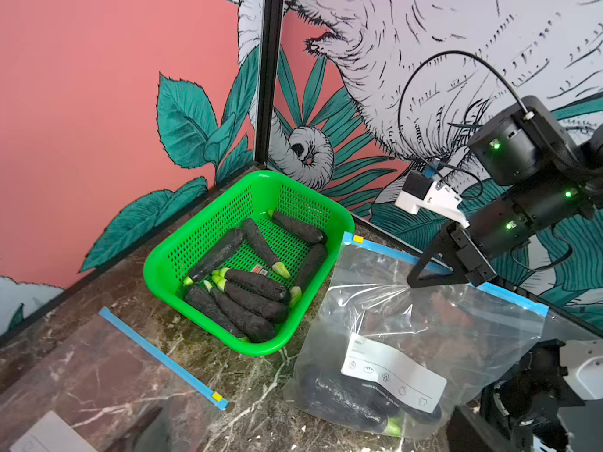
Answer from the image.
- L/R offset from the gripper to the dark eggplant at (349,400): right by 0.064 m
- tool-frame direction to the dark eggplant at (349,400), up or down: down
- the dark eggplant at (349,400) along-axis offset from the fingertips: 0.245 m
